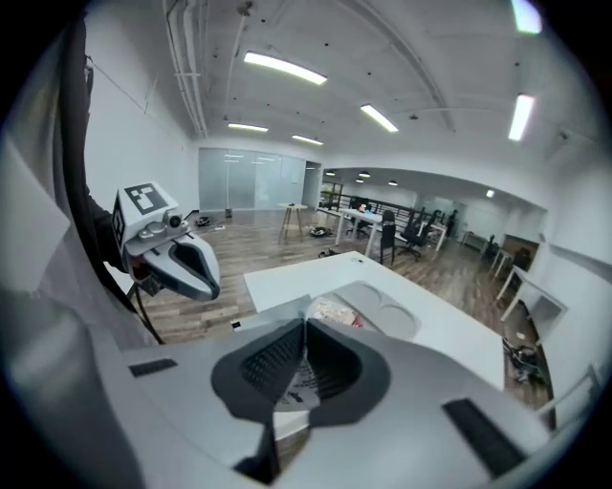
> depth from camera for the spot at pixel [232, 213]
about 4.68 meters
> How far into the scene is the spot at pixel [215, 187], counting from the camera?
about 4.53 meters
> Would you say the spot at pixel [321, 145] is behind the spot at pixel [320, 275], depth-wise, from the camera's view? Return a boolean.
true
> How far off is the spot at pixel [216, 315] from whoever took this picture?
about 1.09 meters
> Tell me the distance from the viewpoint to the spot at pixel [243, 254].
about 2.18 meters
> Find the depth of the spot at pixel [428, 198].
about 3.81 meters
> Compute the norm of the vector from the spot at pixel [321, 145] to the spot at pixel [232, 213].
about 4.66 meters
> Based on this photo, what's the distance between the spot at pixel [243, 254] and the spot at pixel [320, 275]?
about 1.96 meters
